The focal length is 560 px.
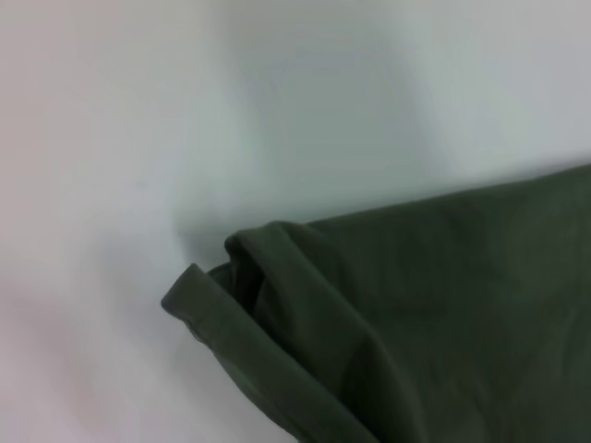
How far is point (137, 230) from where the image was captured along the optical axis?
27.1 cm

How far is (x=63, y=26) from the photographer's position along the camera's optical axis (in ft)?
0.901

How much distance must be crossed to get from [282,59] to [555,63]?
197 millimetres

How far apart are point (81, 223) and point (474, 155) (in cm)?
23.7

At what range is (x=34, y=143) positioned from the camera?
26.0 cm

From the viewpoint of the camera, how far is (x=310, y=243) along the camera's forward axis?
31.3 centimetres

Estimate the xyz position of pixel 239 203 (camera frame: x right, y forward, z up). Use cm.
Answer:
(-2.6, 29.3, 1.1)

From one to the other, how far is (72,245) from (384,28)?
220mm

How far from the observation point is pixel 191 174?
0.285 metres

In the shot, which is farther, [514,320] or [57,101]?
[514,320]

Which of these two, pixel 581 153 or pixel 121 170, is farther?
pixel 581 153

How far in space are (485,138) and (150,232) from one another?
0.219 m

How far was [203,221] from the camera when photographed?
284 millimetres

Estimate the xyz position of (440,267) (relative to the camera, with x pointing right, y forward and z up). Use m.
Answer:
(0.092, 0.346, -0.026)

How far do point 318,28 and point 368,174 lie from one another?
3.55 inches

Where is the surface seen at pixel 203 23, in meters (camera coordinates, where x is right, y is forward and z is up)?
(-0.046, 0.303, 0.108)

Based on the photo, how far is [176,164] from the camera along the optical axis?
0.283 m

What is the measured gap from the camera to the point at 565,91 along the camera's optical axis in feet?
1.258

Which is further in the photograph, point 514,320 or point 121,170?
point 514,320

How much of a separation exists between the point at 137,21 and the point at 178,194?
0.091m

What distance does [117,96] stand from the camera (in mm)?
278
